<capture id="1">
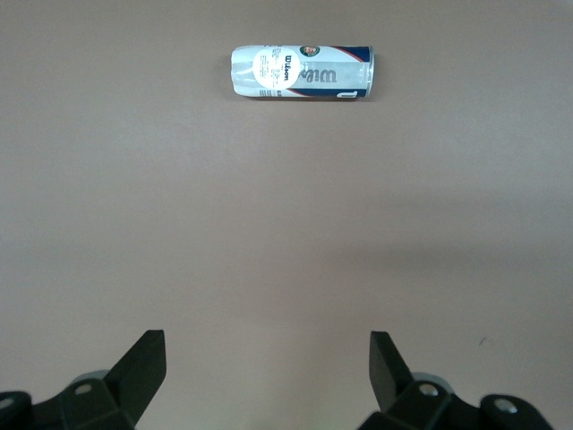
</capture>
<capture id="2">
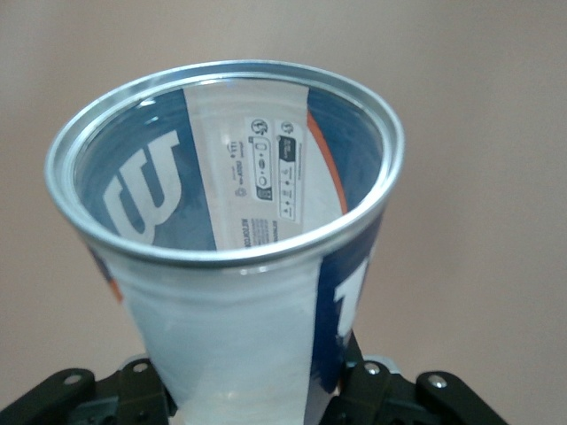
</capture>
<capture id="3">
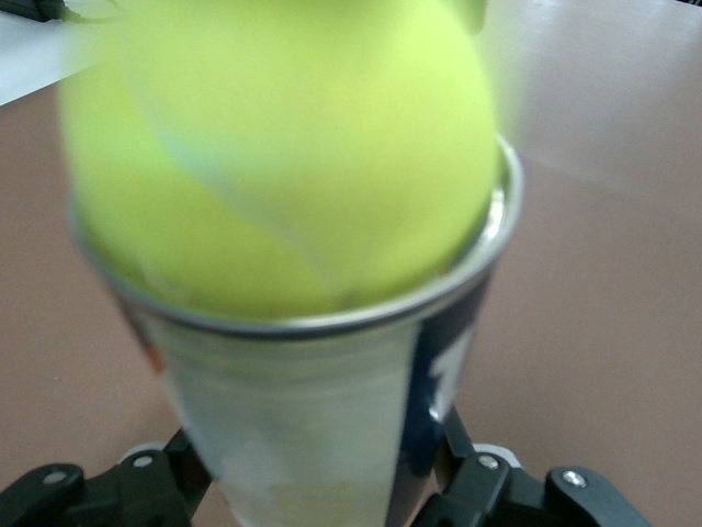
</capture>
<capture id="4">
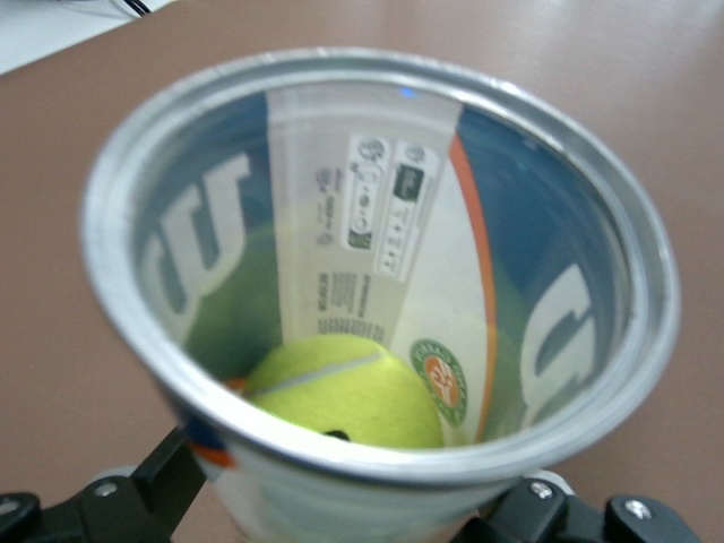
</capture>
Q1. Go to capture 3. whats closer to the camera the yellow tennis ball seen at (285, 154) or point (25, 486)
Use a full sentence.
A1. Comparing the yellow tennis ball seen at (285, 154) with point (25, 486), the nearer to the camera is point (25, 486).

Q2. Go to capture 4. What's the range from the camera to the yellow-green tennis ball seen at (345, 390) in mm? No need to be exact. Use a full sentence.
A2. From the look of it, the yellow-green tennis ball seen at (345, 390) is 187 millimeters from the camera.

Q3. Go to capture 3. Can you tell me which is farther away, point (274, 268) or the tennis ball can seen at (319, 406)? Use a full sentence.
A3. Of the pair point (274, 268) and the tennis ball can seen at (319, 406), the one farther out is point (274, 268).

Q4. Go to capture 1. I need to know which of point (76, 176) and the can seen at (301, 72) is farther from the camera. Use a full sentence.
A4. Given point (76, 176) and the can seen at (301, 72), the farther one from the lens is point (76, 176).

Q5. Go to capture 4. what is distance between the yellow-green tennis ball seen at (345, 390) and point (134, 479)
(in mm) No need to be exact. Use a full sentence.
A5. The distance separating the yellow-green tennis ball seen at (345, 390) and point (134, 479) is roughly 89 millimeters.

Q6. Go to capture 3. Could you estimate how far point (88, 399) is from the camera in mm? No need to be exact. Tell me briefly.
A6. In camera coordinates, point (88, 399) has a depth of 247 millimeters.

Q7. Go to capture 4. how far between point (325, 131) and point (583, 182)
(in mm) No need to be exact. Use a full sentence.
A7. The vector from point (325, 131) to point (583, 182) has a length of 81 millimeters.

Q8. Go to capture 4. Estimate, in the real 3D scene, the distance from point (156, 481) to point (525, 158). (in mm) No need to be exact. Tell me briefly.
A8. As the crow flies, point (156, 481) to point (525, 158) is 140 millimeters.

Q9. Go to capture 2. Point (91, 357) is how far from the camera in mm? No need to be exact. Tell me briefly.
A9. Point (91, 357) lies at roughly 283 millimeters from the camera.

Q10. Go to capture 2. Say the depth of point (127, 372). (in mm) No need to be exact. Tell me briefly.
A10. Point (127, 372) has a depth from the camera of 112 millimeters.

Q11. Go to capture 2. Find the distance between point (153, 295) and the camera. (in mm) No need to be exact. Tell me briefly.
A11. The distance between the lens and point (153, 295) is 78 millimeters.

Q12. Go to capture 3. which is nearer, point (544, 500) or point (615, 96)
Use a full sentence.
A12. Of point (544, 500) and point (615, 96), the one in front from the camera's view is point (544, 500).

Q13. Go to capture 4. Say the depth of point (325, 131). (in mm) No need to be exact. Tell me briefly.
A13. Point (325, 131) appears at a camera distance of 145 millimeters.

